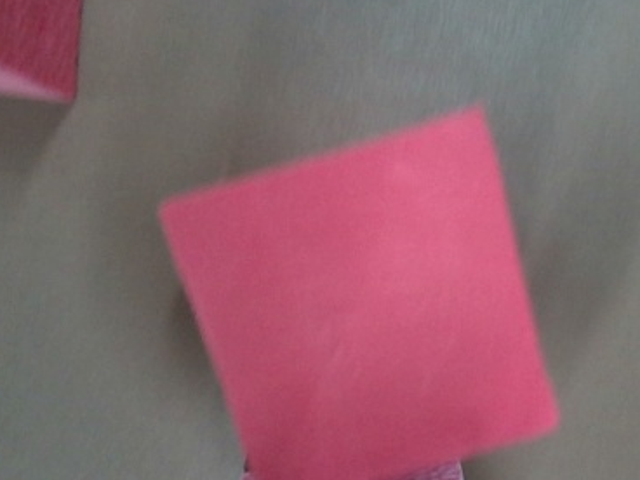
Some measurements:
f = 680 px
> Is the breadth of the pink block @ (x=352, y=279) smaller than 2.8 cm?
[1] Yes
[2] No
[2]
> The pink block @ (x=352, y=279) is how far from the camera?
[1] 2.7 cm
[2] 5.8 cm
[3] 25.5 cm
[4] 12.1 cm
[4]
